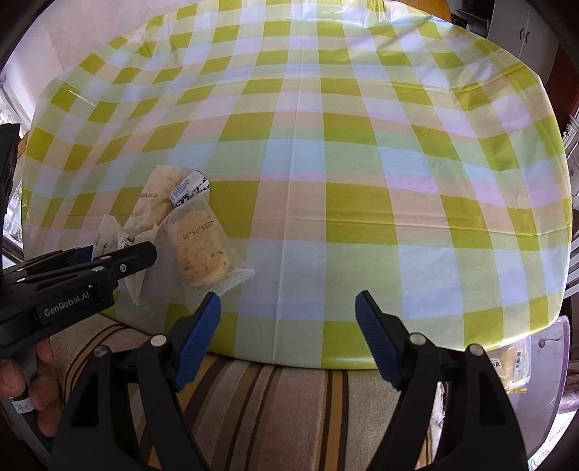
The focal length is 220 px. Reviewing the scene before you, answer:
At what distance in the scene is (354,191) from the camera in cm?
18.0

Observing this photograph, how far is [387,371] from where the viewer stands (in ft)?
0.223

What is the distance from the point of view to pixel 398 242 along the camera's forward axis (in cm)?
15.7

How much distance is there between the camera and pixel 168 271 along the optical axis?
15.7 cm

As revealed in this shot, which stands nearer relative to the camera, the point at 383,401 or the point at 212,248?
the point at 383,401

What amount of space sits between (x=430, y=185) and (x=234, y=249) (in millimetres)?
187

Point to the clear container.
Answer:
(543,366)

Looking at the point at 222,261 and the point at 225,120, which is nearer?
the point at 222,261

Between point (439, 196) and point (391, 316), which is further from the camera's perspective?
point (439, 196)

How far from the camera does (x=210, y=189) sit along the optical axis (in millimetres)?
189

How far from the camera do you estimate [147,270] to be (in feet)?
0.518

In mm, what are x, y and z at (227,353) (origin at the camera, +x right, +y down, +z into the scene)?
(-41, 77, 132)

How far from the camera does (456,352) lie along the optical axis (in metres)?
0.062

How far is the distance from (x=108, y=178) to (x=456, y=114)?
499 mm

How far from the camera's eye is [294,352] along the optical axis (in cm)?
12.9

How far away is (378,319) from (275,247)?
94 mm

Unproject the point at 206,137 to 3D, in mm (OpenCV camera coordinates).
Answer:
(-94, -116, 225)

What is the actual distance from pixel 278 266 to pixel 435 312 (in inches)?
4.82
